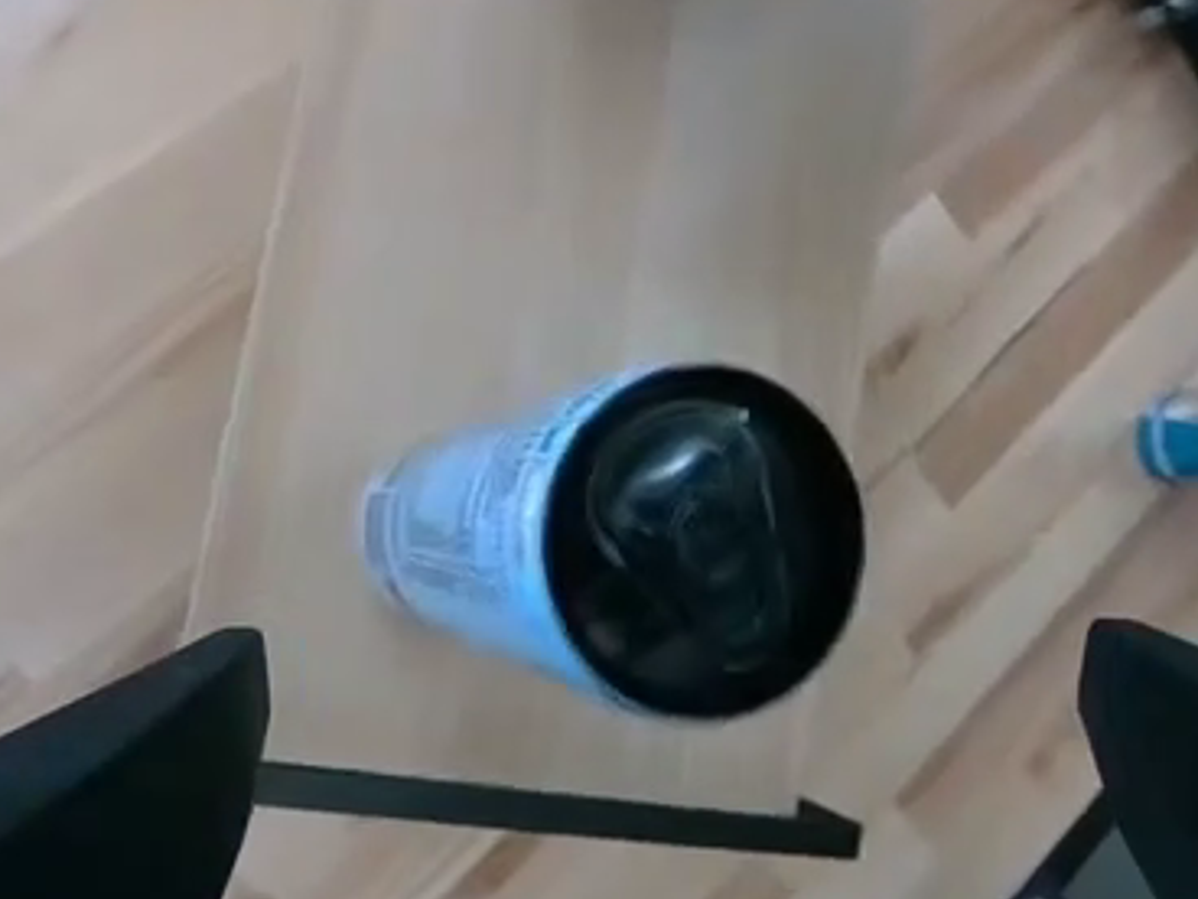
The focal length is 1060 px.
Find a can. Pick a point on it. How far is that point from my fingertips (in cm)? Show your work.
Where the fingertips would meet: at (670, 681), depth ≈ 11.0 cm
Can: at (620, 535), depth ≈ 15.7 cm
Forward = object depth − fingertip depth = 15.7 − 11.0 = 4.7 cm
Right of the fingertips ≈ -0.3 cm
Down from the fingertips ≈ -1.3 cm
Straight-line distance = √(forward² + right² + down²) = √(4.7² + (-0.3)² + (-1.3)²) = 4.9 cm
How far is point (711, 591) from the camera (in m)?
0.159
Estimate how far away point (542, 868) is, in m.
0.465
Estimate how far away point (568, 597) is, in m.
0.155
